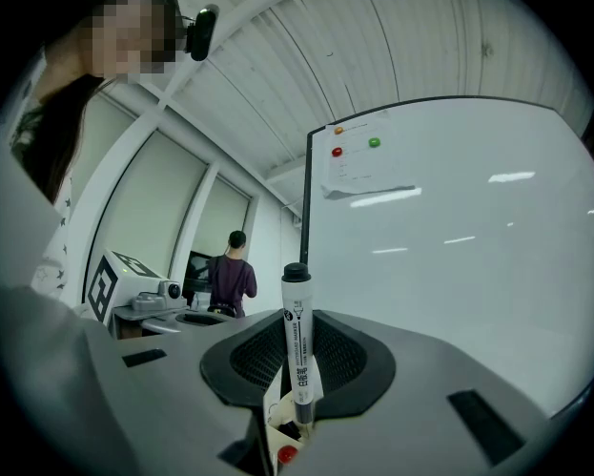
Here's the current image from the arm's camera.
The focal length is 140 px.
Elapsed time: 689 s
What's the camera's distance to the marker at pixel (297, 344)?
It's about 8.3 centimetres away.
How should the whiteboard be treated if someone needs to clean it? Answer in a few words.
Wipe gently with a soft cloth.
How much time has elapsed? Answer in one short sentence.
The elapsed time is 689 s.
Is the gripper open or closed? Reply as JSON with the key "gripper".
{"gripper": "closed"}
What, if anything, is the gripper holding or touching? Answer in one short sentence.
The gripper is holding a white marker with a black cap.
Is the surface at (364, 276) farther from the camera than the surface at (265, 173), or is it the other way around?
I think the surface at (265, 173).
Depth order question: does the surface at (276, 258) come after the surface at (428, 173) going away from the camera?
yes
